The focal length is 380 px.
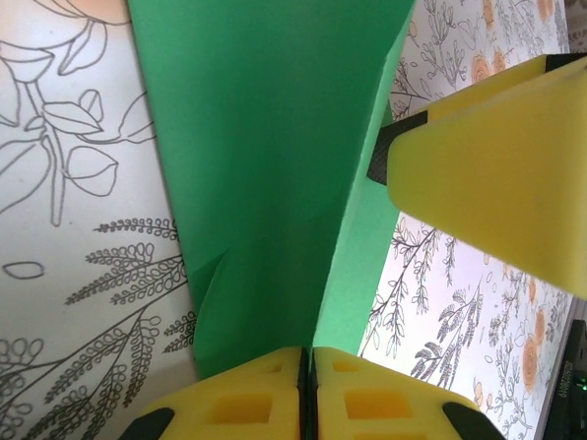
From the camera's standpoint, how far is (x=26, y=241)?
0.064 m

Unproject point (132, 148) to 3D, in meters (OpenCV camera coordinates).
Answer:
(-0.032, -0.014, 0.078)

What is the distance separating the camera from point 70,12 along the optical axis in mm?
71

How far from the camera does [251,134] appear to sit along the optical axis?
8.5 centimetres

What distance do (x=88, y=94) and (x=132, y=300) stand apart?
0.040m

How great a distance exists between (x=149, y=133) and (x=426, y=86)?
0.138 metres

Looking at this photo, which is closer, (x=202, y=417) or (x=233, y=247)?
(x=202, y=417)

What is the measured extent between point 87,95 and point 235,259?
0.044m

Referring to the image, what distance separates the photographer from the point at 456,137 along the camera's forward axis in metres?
0.068

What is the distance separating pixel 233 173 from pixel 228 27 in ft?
0.101

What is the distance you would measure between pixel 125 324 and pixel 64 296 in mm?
13

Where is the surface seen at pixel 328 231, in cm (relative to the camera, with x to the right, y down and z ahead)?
(0.8, 0.3, 8.5)

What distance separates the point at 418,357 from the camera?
6.20 inches

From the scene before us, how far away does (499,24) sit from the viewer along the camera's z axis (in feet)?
0.857

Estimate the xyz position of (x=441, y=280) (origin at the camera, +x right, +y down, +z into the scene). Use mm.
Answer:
(69, 28, 176)

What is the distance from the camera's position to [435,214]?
0.241 ft

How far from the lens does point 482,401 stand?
0.681 feet

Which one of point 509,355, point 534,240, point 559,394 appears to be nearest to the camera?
point 534,240

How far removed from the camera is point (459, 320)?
18.9 centimetres

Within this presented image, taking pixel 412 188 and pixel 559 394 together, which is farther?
pixel 559 394

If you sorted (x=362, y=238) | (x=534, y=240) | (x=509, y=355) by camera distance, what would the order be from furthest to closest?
1. (x=509, y=355)
2. (x=362, y=238)
3. (x=534, y=240)

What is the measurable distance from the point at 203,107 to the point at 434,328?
14.0cm

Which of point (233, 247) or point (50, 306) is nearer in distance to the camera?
point (50, 306)
